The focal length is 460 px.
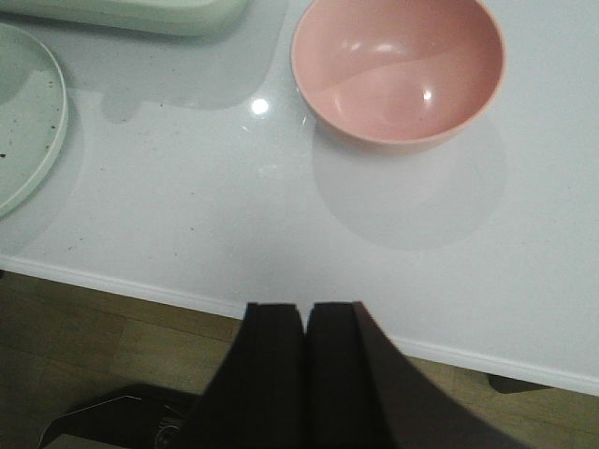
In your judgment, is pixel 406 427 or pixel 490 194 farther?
pixel 490 194

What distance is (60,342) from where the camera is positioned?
1.074m

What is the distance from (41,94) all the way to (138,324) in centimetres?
81.4

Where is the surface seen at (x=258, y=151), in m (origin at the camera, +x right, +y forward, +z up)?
(-0.028, 0.342, 0.047)

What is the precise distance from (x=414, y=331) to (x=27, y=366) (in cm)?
106.8

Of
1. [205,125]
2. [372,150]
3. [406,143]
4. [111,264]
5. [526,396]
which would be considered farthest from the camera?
[526,396]

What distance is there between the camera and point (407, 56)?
346 mm

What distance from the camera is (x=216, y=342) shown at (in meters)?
1.052

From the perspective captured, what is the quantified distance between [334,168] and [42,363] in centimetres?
101.8

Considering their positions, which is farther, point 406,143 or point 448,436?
point 406,143

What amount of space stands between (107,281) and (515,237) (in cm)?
27.4

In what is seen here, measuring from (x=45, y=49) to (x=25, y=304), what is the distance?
3.108 feet

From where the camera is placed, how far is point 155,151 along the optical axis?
34.6 centimetres

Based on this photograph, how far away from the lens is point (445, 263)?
0.304 meters

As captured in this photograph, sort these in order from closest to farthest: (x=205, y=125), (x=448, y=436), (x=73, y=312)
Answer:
(x=448, y=436), (x=205, y=125), (x=73, y=312)

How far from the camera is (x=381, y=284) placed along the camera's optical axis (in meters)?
0.301

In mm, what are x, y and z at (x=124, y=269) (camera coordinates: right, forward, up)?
(-117, 314, -38)

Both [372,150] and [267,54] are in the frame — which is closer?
[372,150]

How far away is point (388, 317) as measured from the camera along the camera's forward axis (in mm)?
293

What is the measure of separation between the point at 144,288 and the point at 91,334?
2.896ft

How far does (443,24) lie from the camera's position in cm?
33.2

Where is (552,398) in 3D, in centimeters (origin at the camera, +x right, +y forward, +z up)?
(55.2, 100.3, -39.8)

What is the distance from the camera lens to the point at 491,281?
0.976 ft
